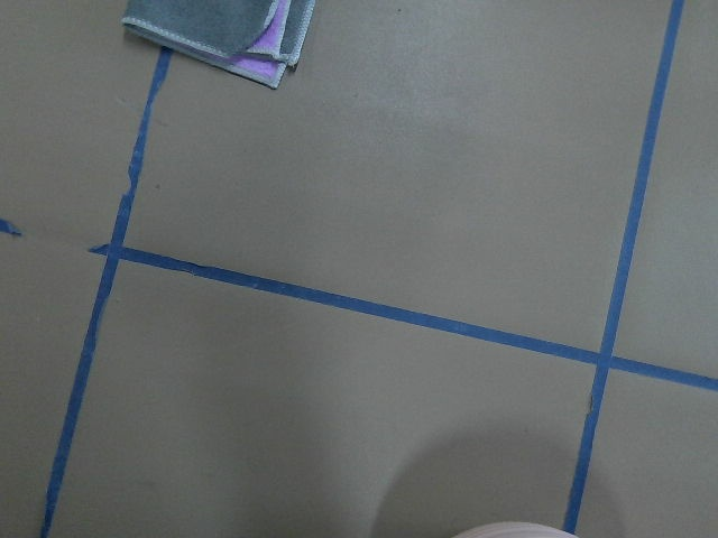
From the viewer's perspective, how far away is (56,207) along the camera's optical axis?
40.9 centimetres

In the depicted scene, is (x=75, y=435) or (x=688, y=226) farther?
(x=688, y=226)

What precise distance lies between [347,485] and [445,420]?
0.093 meters

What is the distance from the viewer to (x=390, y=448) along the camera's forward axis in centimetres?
41.2

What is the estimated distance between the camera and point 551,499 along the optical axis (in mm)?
416

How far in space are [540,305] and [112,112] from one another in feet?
1.238

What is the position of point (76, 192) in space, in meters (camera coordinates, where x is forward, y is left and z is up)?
(0.410, 0.224, 0.059)

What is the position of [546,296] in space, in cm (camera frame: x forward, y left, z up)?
(42.2, -15.2, -2.4)

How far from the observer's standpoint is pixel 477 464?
1.360 feet

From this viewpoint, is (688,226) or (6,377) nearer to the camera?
(6,377)

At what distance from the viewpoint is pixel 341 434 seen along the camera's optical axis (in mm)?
411

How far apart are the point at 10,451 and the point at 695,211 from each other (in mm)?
582

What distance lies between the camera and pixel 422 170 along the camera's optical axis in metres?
0.423

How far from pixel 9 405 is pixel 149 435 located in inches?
4.37

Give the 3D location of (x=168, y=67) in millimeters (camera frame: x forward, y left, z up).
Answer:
(417, 154, 161)

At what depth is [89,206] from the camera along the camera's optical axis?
1.345 ft

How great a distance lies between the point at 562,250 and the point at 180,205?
311mm

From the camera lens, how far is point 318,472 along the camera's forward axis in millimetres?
409

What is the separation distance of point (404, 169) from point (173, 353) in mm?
235

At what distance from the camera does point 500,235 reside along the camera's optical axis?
0.423m
